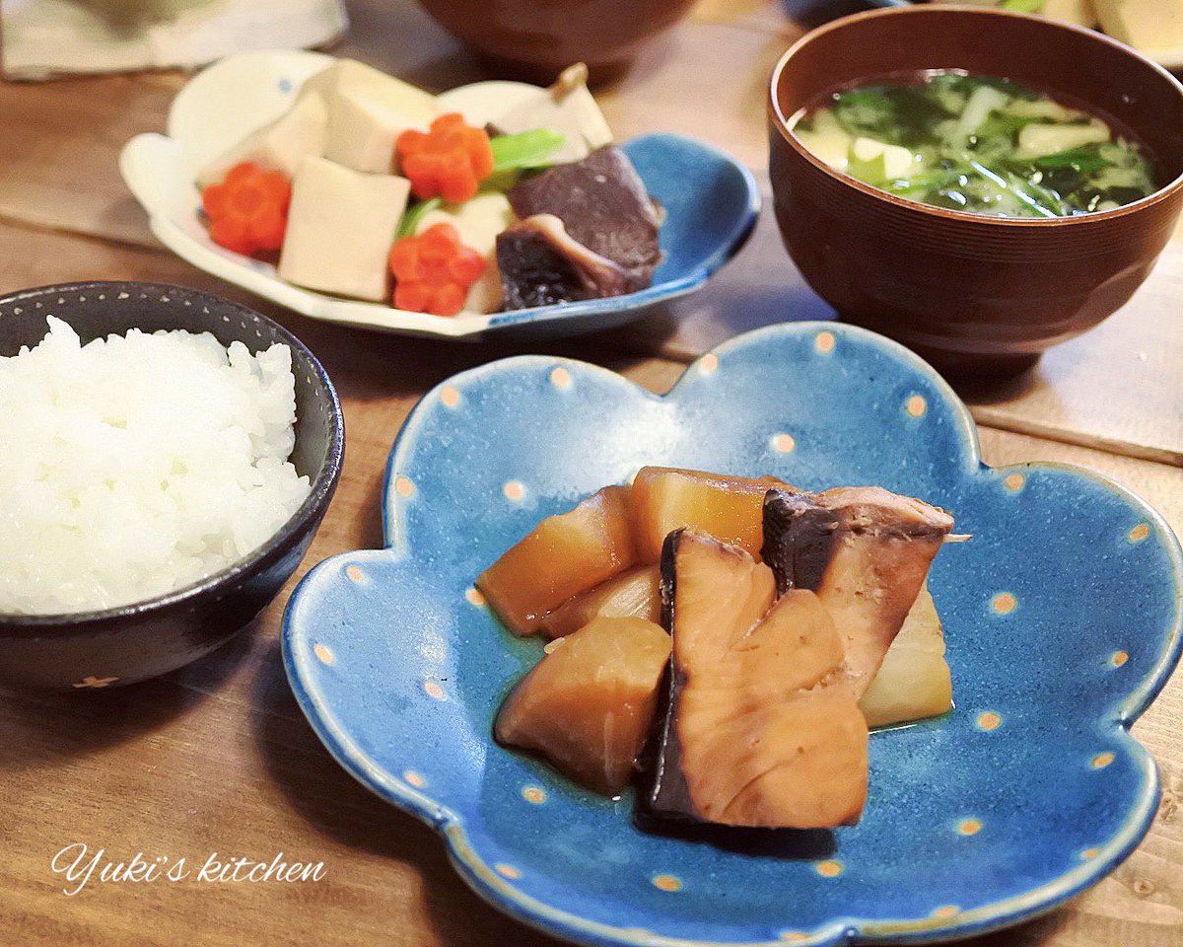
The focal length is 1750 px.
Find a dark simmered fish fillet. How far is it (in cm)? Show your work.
Position in the image: (752, 699)
Edges: (703, 534), (795, 828)
Size in pixels = sqrt((795 - 703)^2 + (828 - 534)^2) = 308 px
Actual size: about 6.2 cm
Depth = focal length * actual size / size in pixels = 1750 * 6.2 / 308 = 35.2 cm
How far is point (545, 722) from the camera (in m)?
0.367
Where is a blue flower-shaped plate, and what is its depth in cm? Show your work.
Position in the image: (271, 88)
Edges: (119, 159), (744, 239)
Size in pixels = sqrt((744 - 119)^2 + (239 - 159)^2) = 630 px
Actual size: about 18.3 cm
Depth = focal length * actual size / size in pixels = 1750 * 18.3 / 630 = 50.8 cm
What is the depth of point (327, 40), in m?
0.613
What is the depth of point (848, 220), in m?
0.436
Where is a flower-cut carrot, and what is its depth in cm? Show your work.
Position in the image: (445, 159)
Edges: (398, 160), (492, 158)
Size in pixels = sqrt((492 - 398)^2 + (160 - 158)^2) = 94 px
Actual size: about 2.6 cm
Depth = focal length * actual size / size in pixels = 1750 * 2.6 / 94 = 48.4 cm
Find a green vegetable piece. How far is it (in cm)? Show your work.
Position in the image: (525, 148)
Edges: (493, 156), (566, 140)
Size in pixels = sqrt((566 - 493)^2 + (156 - 140)^2) = 75 px
Actual size: about 2.2 cm
Depth = focal length * actual size / size in pixels = 1750 * 2.2 / 75 = 51.3 cm
